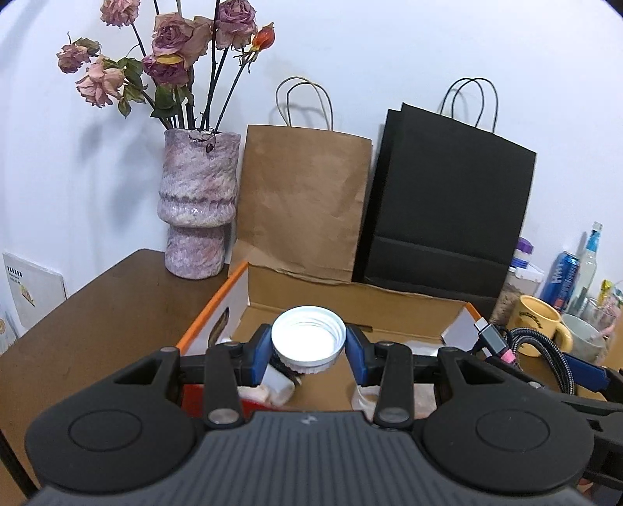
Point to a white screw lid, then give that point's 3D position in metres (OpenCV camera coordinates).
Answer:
(308, 338), at (-0.001, 0.040, 0.145)

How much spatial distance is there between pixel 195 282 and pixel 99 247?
14.17 inches

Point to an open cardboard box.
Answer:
(351, 304)

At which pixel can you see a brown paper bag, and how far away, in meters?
[304, 202], 0.452 meters

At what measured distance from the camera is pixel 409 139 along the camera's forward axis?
1.222ft

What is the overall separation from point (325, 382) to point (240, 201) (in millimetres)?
324

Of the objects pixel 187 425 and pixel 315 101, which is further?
pixel 315 101

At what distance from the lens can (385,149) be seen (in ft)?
1.380

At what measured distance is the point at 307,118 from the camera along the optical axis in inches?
18.42

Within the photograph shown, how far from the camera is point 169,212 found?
40.4 centimetres

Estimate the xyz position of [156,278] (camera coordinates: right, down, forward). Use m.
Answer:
(-0.258, 0.032, 0.438)

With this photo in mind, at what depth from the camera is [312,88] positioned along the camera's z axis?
44.7 centimetres

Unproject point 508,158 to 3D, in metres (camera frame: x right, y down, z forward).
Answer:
(0.314, -0.161, 0.361)

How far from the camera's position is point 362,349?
4.41 inches

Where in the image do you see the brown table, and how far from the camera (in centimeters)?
[97,323], 30.0 centimeters

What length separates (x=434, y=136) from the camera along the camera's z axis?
36.8 cm

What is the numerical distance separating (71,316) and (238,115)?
0.432 m

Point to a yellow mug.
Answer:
(539,323)

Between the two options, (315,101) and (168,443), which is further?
(315,101)

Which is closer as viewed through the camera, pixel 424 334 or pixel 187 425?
pixel 187 425

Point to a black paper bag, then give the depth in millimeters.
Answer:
(448,210), 399 millimeters

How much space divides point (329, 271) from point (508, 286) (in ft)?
1.100

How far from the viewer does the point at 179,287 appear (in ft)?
1.410
